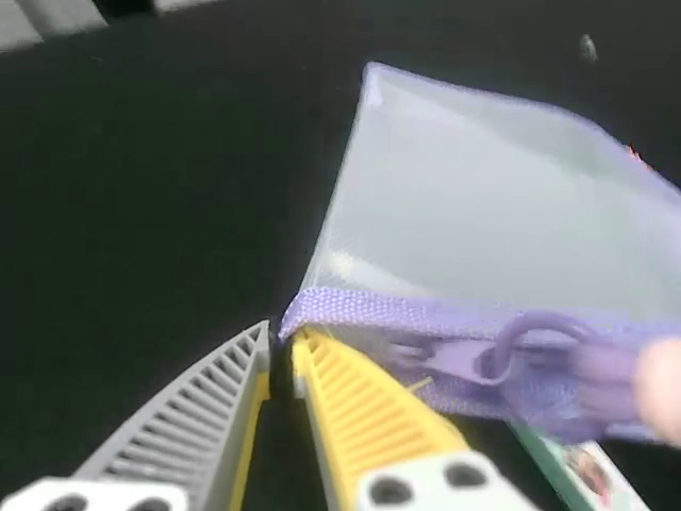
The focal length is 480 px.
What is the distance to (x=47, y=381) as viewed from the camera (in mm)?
194

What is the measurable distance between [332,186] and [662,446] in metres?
0.18

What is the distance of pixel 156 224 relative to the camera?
0.791 feet

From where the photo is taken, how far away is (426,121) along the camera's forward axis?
0.957ft

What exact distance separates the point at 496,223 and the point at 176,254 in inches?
6.12

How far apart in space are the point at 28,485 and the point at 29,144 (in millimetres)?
188

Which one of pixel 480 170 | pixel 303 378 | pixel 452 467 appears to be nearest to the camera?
pixel 452 467

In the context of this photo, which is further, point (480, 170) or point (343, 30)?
point (343, 30)

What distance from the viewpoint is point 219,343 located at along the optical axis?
203mm

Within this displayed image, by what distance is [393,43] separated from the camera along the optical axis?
337mm

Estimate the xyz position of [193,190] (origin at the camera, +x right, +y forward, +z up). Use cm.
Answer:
(-7.1, 25.5, 3.1)

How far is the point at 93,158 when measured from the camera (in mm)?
268

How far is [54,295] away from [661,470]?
0.25 m

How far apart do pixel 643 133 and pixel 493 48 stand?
0.11 m

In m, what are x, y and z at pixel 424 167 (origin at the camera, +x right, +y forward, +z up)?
(0.052, 0.262, 0.044)

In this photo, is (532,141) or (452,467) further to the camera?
(532,141)

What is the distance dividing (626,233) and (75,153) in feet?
0.97

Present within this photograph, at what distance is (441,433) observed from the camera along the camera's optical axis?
84mm

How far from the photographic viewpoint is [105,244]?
234 millimetres

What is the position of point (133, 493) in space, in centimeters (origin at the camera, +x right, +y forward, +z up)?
(-2.8, 6.9, -3.4)

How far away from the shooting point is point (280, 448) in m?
0.18

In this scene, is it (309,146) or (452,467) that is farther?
(309,146)

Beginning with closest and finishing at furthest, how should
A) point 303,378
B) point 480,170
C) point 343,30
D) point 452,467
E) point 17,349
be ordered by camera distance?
point 452,467 → point 303,378 → point 17,349 → point 480,170 → point 343,30
